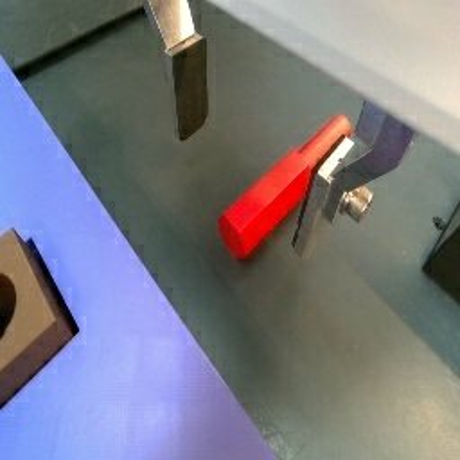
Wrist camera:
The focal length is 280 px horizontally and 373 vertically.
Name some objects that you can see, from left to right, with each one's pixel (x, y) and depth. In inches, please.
- brown block with hole: [35, 324], 2.8 in
- blue board: [133, 383], 3.0 in

